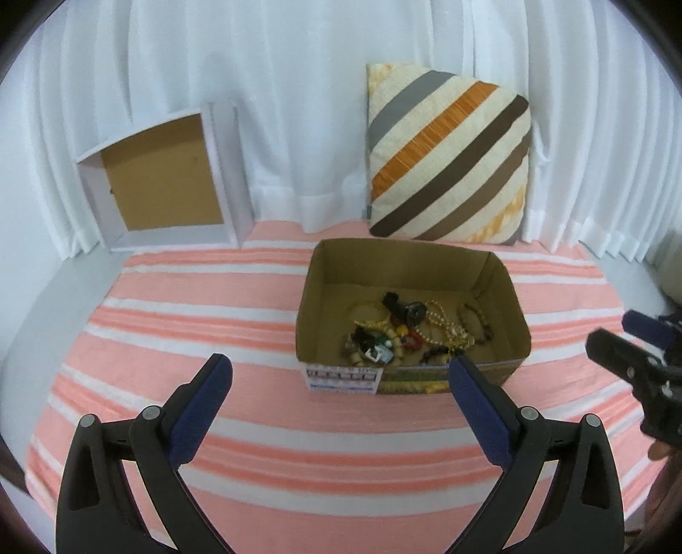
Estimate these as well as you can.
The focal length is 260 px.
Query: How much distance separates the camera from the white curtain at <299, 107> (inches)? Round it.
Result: Around 17 inches
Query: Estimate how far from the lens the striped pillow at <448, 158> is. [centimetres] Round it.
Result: Around 44 centimetres
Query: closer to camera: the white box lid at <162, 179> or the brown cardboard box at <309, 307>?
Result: The brown cardboard box
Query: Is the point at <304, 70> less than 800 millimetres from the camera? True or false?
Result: True
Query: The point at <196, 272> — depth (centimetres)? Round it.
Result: Around 49 centimetres
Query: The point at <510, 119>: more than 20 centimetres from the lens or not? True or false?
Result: True
